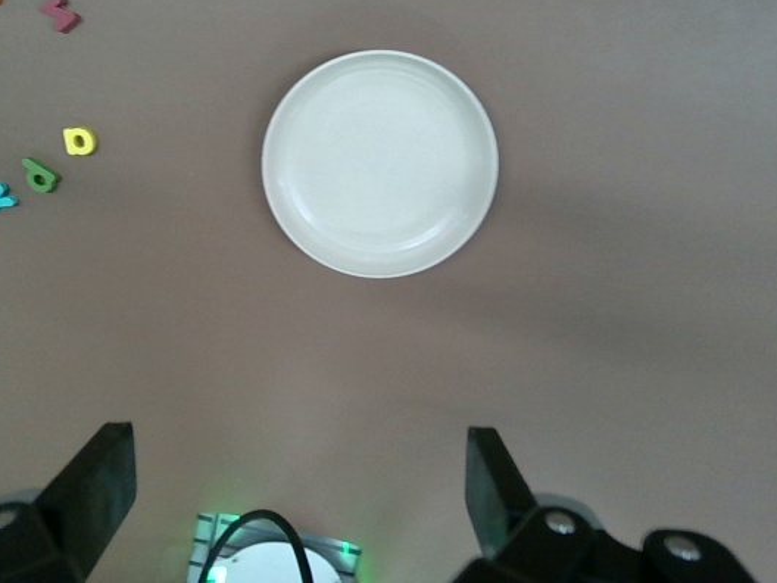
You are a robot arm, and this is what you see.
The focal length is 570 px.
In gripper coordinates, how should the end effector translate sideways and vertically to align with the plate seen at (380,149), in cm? You'd move 4.6 centimetres to the right and 9.2 centimetres up.
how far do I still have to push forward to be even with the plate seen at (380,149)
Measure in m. Around 0.345 metres forward.
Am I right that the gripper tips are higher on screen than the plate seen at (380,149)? No.
